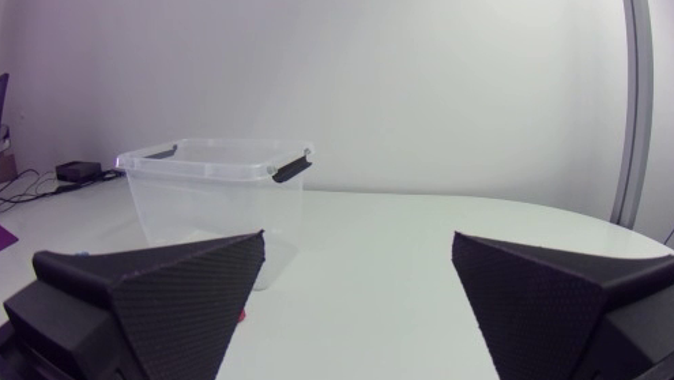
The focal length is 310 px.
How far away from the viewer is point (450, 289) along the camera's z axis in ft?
1.266

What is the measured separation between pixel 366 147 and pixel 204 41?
1.862 feet

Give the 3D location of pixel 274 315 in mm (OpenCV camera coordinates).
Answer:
(-78, 153, 352)

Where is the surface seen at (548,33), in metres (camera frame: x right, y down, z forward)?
(0.551, -0.403, 0.597)

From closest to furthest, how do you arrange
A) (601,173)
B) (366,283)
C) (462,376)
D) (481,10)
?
(462,376) → (366,283) → (481,10) → (601,173)

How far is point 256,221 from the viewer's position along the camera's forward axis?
1.176ft

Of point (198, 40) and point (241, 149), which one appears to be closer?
point (241, 149)

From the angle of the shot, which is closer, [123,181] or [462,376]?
[462,376]

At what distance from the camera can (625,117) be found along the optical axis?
0.603m

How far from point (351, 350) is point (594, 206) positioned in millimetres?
876

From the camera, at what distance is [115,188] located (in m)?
0.824

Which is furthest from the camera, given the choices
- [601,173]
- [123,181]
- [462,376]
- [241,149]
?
[123,181]

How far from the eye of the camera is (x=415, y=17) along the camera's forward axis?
2.167 ft

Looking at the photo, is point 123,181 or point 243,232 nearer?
point 243,232

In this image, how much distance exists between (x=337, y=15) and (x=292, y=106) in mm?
267

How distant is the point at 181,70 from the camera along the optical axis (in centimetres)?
81.4

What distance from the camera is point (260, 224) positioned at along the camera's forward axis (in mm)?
368

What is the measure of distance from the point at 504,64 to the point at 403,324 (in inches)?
26.29

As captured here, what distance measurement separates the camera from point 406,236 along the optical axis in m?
0.552

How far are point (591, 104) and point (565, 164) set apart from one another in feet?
0.635

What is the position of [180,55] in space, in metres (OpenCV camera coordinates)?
(-0.491, -0.398, 0.800)

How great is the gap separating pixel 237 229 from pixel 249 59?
0.580 m

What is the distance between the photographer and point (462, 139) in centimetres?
73.5
